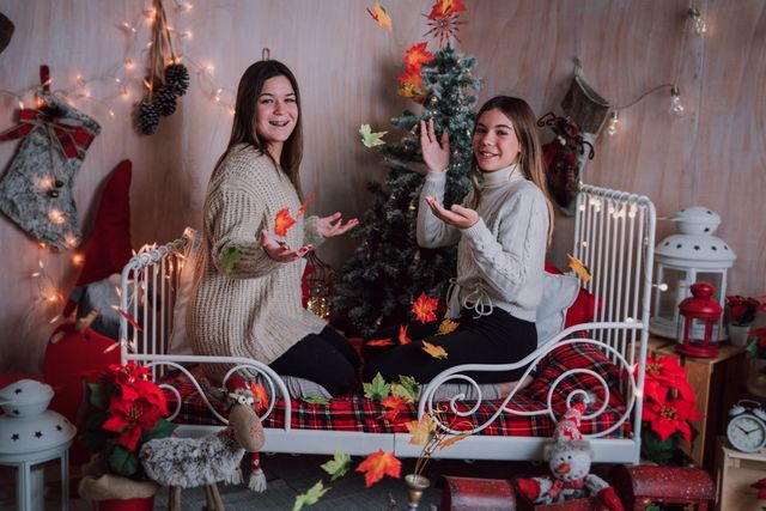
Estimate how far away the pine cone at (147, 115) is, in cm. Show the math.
Endpoints: (147, 99), (147, 135)
True span ≈ 15.1 cm
Apparent span = 135 − 99 = 36 px
Focal length ≈ 840 px
Distance = focal length × true span / apparent span = 840 × 15.1 / 36 = 352.3 cm
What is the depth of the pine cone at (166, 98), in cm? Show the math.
Endpoints: (163, 84), (163, 116)
True span ≈ 13.6 cm
Apparent span = 116 − 84 = 32 px
Distance = focal length × true span / apparent span = 840 × 13.6 / 32 = 357.0 cm
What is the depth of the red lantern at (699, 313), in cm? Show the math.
Endpoints: (703, 281), (696, 358)
True span ≈ 29.0 cm
Apparent span = √((703 − 696)² + (358 − 281)²) = 77 px
Distance = focal length × true span / apparent span = 840 × 29.0 / 77 = 316.4 cm
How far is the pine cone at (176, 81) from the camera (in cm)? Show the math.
Endpoints: (178, 62), (178, 95)
True span ≈ 13.9 cm
Apparent span = 95 − 62 = 33 px
Distance = focal length × true span / apparent span = 840 × 13.9 / 33 = 353.8 cm
